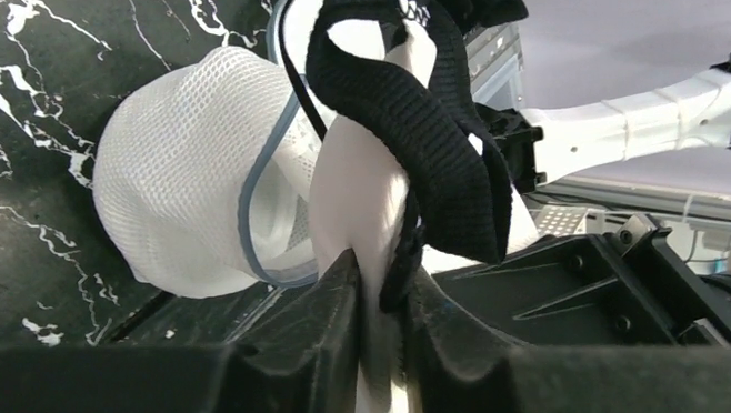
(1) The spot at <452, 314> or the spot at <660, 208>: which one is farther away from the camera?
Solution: the spot at <660, 208>
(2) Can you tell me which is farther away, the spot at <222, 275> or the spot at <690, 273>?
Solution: the spot at <222, 275>
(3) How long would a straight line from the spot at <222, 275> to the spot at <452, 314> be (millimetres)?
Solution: 256mm
